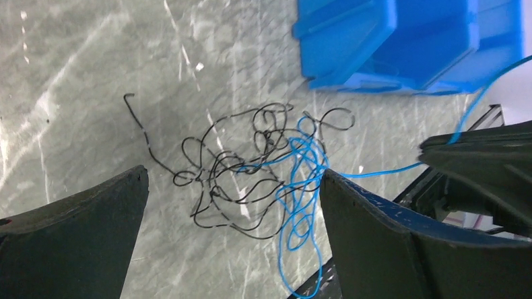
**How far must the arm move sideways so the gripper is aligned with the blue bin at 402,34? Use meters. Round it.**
It comes to 0.19 meters right.

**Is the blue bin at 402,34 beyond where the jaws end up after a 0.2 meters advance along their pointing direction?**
Yes.

